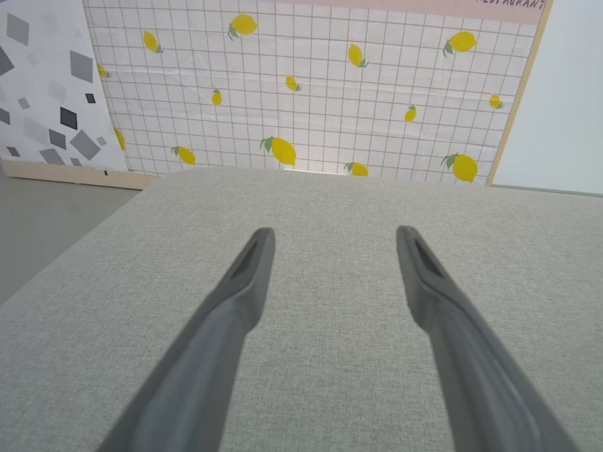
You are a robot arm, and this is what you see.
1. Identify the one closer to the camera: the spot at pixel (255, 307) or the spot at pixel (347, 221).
spot at pixel (255, 307)
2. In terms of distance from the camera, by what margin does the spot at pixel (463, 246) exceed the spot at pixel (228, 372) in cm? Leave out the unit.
24.4
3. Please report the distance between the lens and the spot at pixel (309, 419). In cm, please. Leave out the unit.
19.1
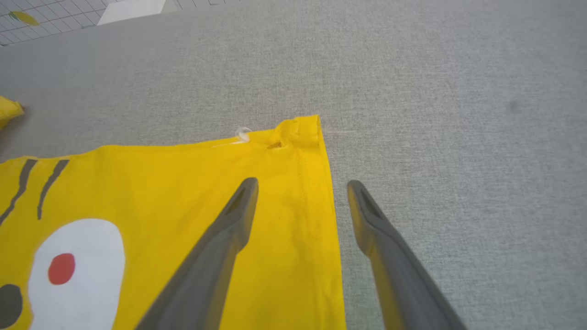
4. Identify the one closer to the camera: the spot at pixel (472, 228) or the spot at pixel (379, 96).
spot at pixel (472, 228)
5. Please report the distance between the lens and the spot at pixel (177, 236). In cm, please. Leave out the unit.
14.8
